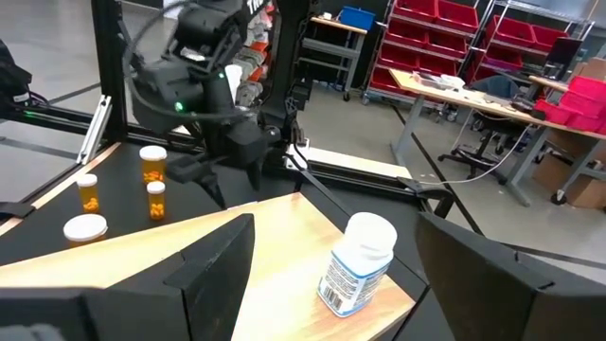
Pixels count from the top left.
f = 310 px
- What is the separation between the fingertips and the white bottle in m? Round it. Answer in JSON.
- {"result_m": 0.14}
